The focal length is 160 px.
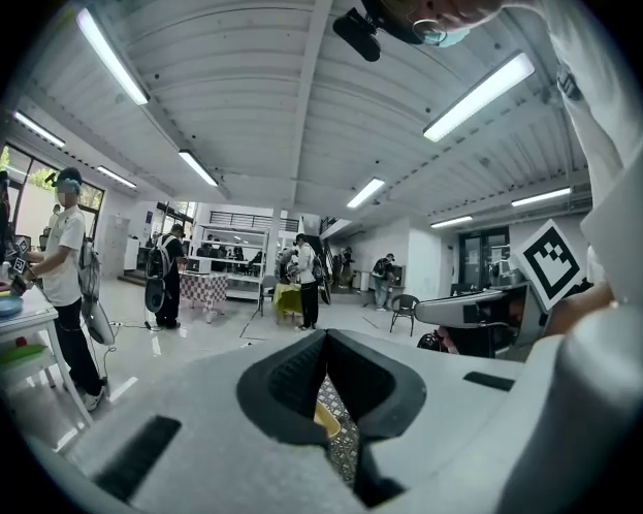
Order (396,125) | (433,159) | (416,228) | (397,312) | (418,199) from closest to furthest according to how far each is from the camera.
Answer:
1. (396,125)
2. (433,159)
3. (397,312)
4. (418,199)
5. (416,228)

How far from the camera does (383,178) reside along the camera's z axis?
8.796 ft

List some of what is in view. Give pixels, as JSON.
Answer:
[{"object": "yellow container", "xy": [325, 420]}]

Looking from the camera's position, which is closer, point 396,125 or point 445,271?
point 396,125

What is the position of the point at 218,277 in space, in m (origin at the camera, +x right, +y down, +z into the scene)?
(-1.781, 0.353, 2.407)

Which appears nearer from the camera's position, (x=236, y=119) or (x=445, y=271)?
(x=236, y=119)

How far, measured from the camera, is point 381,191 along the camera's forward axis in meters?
3.240

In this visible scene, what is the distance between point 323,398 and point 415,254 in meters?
4.628

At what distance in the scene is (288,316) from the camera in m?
3.086

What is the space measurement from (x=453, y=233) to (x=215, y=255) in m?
7.549

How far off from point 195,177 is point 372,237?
5.778m

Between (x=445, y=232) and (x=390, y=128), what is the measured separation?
14.815ft

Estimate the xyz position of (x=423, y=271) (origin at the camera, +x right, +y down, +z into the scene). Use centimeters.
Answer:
(308.2, 46.4, 418.1)

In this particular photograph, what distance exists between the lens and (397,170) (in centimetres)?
236.3

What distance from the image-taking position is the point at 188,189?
332.2 cm

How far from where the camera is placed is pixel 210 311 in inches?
85.84

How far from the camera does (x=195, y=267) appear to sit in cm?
231.7

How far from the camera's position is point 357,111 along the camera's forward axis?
4.425ft
